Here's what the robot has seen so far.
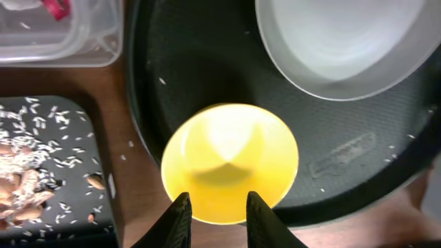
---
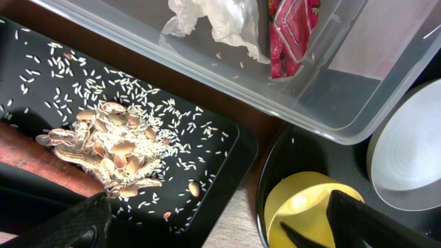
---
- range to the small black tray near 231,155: 258 millimetres
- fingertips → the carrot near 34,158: 208 millimetres
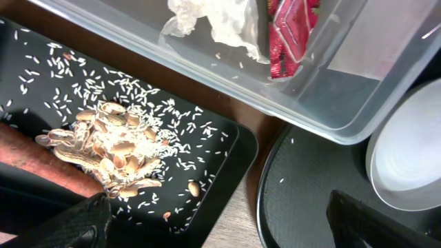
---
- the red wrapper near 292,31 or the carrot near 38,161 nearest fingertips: the red wrapper
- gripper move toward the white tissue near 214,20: left 5 millimetres, then up 68 millimetres, then forward 134 millimetres
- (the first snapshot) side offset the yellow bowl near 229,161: right 10 millimetres
